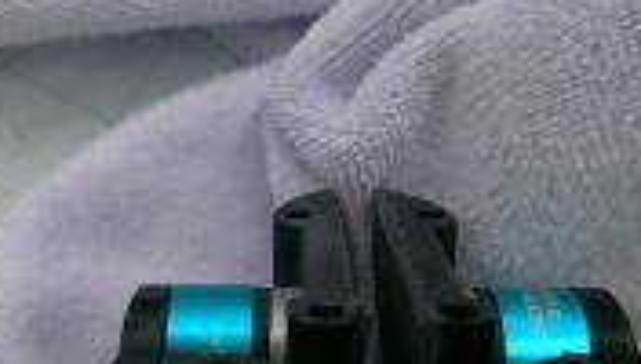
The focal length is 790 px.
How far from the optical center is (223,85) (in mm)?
130

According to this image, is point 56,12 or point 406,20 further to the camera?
point 56,12

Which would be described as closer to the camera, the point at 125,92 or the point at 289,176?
the point at 289,176

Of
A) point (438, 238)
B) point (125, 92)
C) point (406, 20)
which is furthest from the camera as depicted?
point (125, 92)

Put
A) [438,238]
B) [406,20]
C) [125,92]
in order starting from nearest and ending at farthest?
[438,238]
[406,20]
[125,92]

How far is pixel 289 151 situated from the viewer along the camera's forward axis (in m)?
0.12

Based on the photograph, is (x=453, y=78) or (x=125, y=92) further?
(x=125, y=92)

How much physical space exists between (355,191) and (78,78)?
2.26 inches

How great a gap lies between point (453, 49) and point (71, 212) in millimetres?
58

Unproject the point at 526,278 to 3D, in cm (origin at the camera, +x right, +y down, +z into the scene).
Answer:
(2.7, 1.3, 10.5)

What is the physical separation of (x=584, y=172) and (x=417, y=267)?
0.091 feet

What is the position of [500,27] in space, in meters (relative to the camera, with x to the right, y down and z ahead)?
(0.024, -0.020, 0.106)

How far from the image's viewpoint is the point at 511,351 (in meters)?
0.08

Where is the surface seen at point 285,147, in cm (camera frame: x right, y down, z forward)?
(-0.5, -0.5, 11.7)

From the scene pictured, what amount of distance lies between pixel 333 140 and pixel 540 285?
1.34 inches

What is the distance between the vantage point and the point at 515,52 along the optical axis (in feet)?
0.34

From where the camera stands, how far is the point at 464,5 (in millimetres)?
116

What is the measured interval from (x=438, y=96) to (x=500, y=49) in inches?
0.42

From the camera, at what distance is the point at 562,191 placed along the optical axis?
10.1cm

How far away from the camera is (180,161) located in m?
0.12

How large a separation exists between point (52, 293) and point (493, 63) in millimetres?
66

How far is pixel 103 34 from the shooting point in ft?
0.47

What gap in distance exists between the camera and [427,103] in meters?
0.11
